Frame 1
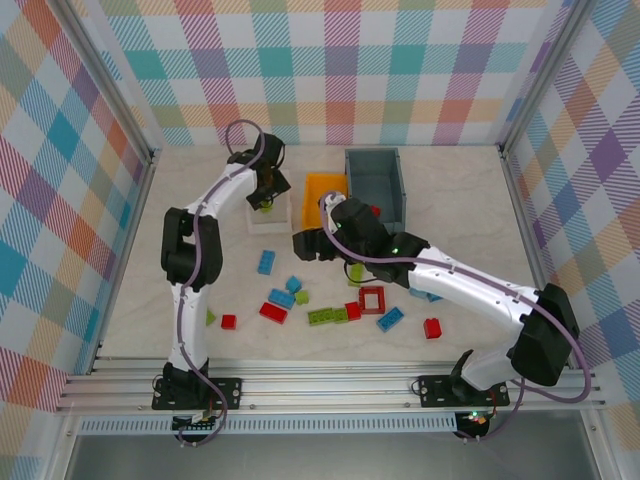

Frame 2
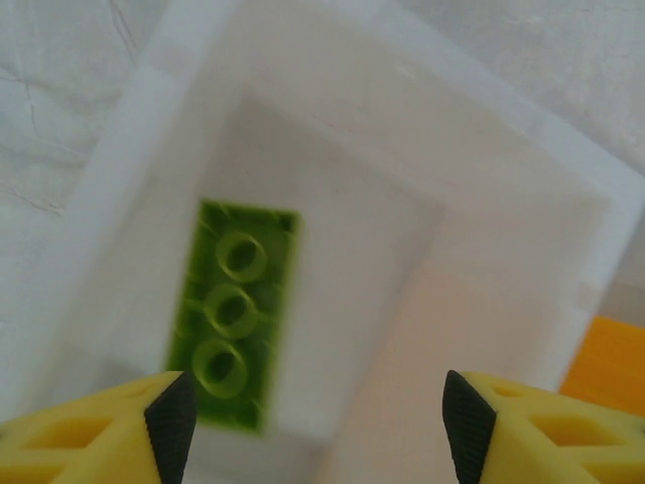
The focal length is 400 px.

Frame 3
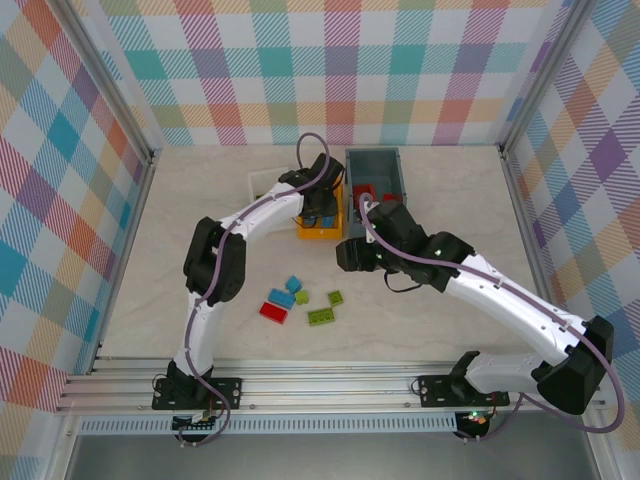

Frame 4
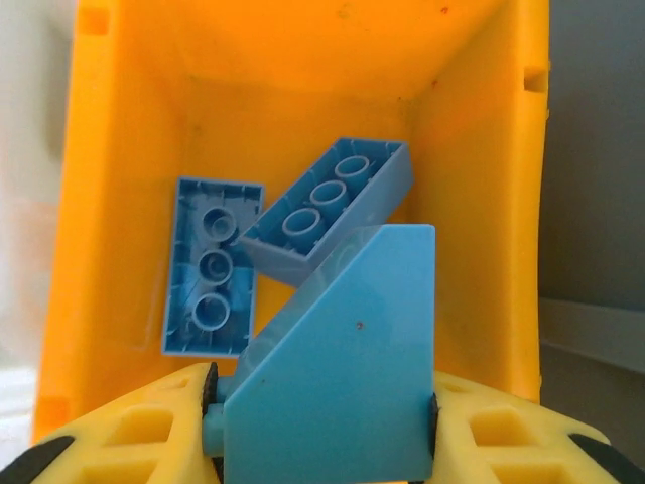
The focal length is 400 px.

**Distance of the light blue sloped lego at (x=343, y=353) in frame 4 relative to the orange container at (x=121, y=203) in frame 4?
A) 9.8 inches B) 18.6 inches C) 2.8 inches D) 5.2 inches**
C) 2.8 inches

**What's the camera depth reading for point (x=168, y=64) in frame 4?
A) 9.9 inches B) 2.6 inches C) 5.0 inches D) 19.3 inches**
C) 5.0 inches

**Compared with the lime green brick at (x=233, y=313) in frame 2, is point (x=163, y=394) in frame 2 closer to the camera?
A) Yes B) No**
A) Yes

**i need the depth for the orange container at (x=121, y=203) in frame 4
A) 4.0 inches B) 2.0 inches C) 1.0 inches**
A) 4.0 inches

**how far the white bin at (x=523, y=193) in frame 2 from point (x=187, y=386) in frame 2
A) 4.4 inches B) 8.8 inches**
A) 4.4 inches

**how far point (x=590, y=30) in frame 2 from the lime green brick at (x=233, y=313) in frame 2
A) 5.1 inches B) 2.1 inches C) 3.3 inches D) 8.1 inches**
D) 8.1 inches

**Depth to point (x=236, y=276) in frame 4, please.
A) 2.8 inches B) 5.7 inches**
B) 5.7 inches

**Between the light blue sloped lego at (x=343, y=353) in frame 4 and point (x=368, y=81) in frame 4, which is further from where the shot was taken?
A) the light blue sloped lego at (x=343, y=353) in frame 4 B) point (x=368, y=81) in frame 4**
B) point (x=368, y=81) in frame 4

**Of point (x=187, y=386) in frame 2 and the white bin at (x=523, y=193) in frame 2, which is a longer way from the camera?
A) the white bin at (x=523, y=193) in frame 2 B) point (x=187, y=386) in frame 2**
A) the white bin at (x=523, y=193) in frame 2

